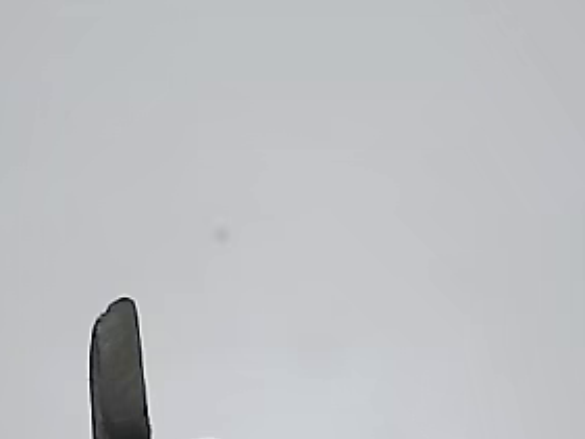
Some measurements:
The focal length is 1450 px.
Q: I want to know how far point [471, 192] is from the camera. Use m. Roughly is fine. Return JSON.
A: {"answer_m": 0.32}
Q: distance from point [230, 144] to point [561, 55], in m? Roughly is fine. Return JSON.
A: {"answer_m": 0.08}
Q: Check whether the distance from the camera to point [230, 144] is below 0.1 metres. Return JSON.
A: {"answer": false}
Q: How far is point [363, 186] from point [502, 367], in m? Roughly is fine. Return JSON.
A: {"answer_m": 0.05}
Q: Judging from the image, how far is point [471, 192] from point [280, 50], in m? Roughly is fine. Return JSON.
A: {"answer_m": 0.06}
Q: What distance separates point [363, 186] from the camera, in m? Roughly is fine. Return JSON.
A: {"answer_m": 0.32}
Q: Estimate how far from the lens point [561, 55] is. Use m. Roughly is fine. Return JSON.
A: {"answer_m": 0.33}
